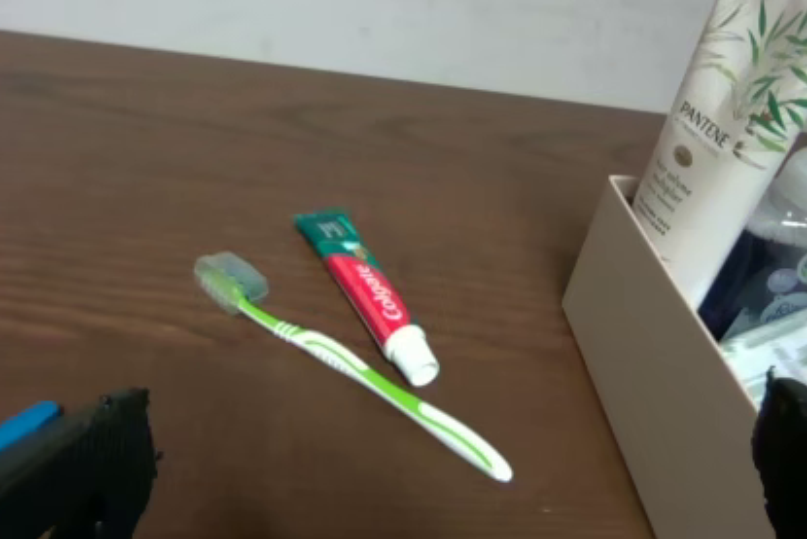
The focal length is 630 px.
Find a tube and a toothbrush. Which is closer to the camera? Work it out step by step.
Tube: pixel (790, 16), depth ≈ 23.8 cm
Toothbrush: pixel (232, 281), depth ≈ 32.3 cm
Comparison: 23.8 < 32.3
Closer to the camera: tube
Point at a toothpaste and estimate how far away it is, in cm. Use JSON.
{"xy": [327, 228], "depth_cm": 37.9}
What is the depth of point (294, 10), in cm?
56.6
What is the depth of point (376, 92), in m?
0.581
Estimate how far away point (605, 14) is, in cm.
59.4
